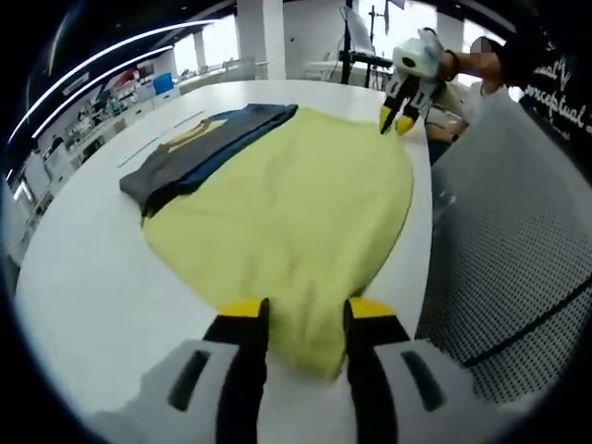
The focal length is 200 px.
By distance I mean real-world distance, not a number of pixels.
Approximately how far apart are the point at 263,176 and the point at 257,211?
55 millimetres

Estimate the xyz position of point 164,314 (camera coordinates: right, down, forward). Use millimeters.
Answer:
(-112, 77, 113)

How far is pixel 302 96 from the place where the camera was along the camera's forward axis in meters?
0.460

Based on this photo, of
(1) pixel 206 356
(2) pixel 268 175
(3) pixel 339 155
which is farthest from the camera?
(3) pixel 339 155

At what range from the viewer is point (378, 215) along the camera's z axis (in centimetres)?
17.3

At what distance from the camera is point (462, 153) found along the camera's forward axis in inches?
6.92

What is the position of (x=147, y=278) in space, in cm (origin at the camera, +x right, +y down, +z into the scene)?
(-14.6, 5.6, 13.3)

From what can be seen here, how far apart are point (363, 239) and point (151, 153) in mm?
435

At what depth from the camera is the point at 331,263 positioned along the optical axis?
14.2cm

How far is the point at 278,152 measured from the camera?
0.250m

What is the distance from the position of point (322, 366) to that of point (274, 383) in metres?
0.032

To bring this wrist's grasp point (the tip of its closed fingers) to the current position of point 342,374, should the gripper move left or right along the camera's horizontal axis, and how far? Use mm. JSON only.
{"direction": "right", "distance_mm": 26}

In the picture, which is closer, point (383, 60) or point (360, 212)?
point (360, 212)

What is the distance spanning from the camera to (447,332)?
9.1 centimetres

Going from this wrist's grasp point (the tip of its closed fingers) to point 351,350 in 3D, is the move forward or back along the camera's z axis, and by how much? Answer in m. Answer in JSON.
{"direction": "back", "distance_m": 0.037}

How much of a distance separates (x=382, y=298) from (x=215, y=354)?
0.367 ft

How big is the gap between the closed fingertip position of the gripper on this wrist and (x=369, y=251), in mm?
64

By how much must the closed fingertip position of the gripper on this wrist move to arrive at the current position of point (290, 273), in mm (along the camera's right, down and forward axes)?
(-7, -11, 13)

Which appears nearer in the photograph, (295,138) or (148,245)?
(148,245)

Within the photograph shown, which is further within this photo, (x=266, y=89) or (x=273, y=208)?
(x=266, y=89)

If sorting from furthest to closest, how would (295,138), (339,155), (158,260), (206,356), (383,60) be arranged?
(383,60)
(295,138)
(339,155)
(158,260)
(206,356)

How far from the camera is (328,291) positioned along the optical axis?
0.416 feet

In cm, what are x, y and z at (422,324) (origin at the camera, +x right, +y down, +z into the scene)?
(8.7, 7.7, 10.8)

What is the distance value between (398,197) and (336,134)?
15.5 centimetres

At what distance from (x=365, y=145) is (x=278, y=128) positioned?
0.147 metres

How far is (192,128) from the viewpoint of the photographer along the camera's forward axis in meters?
0.362

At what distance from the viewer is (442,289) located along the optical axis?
119mm
